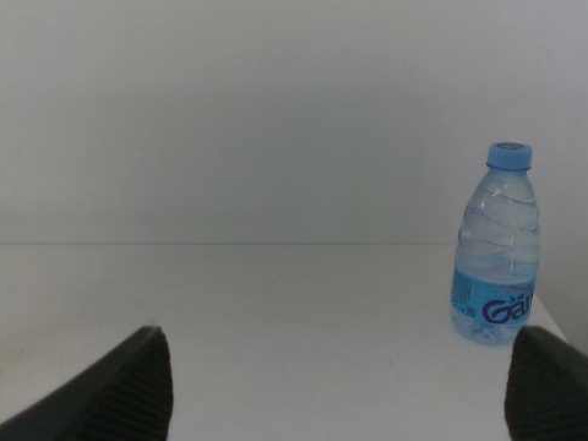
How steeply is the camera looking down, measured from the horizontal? around 21°
